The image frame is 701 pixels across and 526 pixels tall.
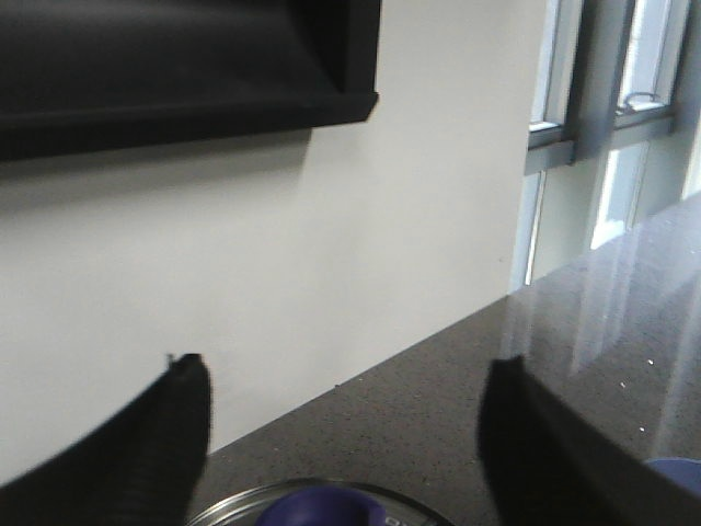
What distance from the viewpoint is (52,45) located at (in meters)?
0.28

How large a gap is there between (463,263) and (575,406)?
0.21 metres

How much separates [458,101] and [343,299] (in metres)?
0.25

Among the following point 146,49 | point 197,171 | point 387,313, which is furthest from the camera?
point 387,313

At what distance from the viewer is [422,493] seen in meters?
0.46

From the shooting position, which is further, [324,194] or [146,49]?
[324,194]

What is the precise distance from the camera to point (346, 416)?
1.780 feet

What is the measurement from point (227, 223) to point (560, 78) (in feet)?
4.14

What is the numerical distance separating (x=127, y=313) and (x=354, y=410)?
0.839 ft

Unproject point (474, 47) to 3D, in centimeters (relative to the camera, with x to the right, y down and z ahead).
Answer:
(13.2, -20.6, 57.9)

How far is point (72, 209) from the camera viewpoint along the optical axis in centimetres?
35.2

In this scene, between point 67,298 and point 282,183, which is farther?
point 282,183

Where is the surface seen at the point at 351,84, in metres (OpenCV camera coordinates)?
(0.000, -0.115, 0.398)

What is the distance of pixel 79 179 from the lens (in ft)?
1.15

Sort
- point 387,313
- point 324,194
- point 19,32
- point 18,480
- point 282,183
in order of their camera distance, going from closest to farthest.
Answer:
point 18,480 → point 19,32 → point 282,183 → point 324,194 → point 387,313

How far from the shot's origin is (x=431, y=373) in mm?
613

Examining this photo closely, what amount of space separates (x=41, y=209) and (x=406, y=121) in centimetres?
33.4

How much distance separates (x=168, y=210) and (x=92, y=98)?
0.378 feet

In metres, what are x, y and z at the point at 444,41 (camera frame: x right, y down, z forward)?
(0.093, -0.200, 0.543)

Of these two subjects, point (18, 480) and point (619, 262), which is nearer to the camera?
point (18, 480)

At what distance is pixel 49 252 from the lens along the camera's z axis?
1.151ft

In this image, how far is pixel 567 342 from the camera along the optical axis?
68.5 centimetres

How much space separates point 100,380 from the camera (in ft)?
1.32
